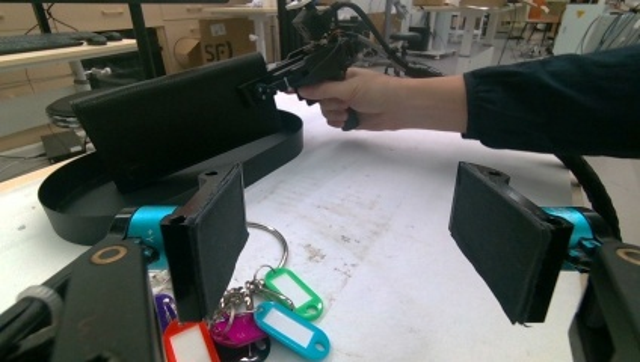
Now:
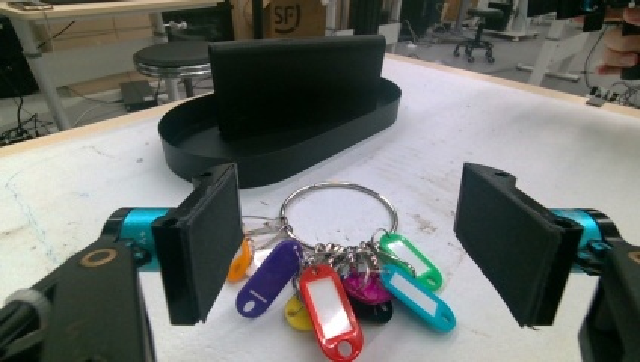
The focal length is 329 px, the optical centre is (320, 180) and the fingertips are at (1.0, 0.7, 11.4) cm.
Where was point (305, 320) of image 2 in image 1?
out of view
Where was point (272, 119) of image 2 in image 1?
[169, 166]
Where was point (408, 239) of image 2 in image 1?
[294, 271]
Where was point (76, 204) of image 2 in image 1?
out of view
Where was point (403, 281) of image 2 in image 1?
[279, 315]
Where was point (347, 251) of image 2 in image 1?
[227, 293]
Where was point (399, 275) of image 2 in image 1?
[275, 310]
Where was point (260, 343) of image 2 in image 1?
out of view
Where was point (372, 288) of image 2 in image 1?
[241, 330]
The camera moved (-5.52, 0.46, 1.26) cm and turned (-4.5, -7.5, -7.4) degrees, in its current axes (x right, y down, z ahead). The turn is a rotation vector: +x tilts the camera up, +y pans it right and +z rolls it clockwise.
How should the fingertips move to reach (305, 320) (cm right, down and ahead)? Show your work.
Same point in image 1: out of view, so can't triangulate
Depth by eye ≈ 17.0 cm
Right of the camera = (x − centre x) × depth / focal length = (305 − 320) × 17.0 / 329 = -0.8 cm
Down from the camera = (y − centre y) × depth / focal length = (320 − 180) × 17.0 / 329 = 7.2 cm
From the fingertips = (right, down, depth) − fingertips = (-0.8, 7.2, 17.0) − (1.0, 0.7, 11.4) = (-1.8, 6.5, 5.6) cm
Is that point where the fingertips would close? no
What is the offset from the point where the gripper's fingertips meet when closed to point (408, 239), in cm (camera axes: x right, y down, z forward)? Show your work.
Same point in image 1: (294, 271)
Lens distortion: small
Corrected for the turn = (294, 271) rotated by (4.5, 7.5, 7.4) degrees = (328, 242)
Disparity in x = 328 − 408 = -80 px
Pixels from centre = 328 − 320 = 8 px
Depth = (focal length × move right − pixels from centre × move ahead) / disparity = (329 × (-5.52) − 8 × 1.26) / (-80) = (-1816.08 − 10.08) / (-80) = -1826.16 / (-80) = 22.8 cm
Right of the camera = (x − centre x) × depth / focal length = (408 − 320) × 22.8 / 329 = 6.1 cm
Down from the camera = (y − centre y) × depth / focal length = (239 − 180) × 22.8 / 329 = 4.1 cm
From the fingertips = (right, down, depth) − fingertips = (6.1, 4.1, 22.8) − (1.0, 0.7, 11.4) = (5.1, 3.4, 11.4) cm
Is that point where the fingertips would close? no
